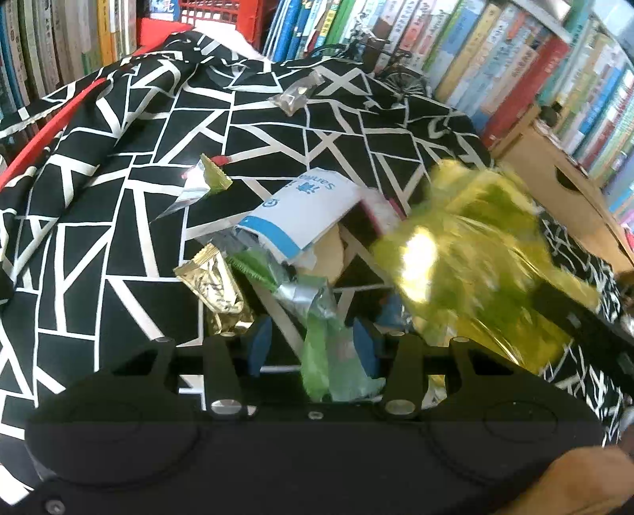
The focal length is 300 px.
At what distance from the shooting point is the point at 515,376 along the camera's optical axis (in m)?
0.06

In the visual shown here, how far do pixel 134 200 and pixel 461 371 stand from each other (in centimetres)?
26.4

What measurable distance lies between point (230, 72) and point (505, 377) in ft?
1.26

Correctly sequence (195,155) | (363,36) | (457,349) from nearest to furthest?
(457,349) < (195,155) < (363,36)

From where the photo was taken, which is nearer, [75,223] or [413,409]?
[413,409]

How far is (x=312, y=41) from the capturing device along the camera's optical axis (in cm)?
32.9

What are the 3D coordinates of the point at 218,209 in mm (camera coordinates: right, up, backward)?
(-81, 35, -241)

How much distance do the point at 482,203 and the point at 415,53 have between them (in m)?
0.30

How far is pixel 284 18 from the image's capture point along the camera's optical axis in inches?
11.94

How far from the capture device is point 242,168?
265 millimetres

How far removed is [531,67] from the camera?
254 millimetres

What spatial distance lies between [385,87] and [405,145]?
79mm

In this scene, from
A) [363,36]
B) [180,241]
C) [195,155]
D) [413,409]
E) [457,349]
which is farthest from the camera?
[363,36]

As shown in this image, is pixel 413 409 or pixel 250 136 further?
pixel 250 136

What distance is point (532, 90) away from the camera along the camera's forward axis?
0.872ft

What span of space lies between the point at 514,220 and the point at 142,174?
0.976 ft

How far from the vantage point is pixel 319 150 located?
0.30m

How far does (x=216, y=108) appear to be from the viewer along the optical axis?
29.2 centimetres

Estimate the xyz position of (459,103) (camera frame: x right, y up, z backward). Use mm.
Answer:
(214, 217, -363)

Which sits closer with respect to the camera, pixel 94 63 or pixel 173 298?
pixel 173 298

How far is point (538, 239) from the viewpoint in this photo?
5.83 inches

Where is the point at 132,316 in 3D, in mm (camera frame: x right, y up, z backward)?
(-137, -49, -188)

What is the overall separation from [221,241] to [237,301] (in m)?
0.05
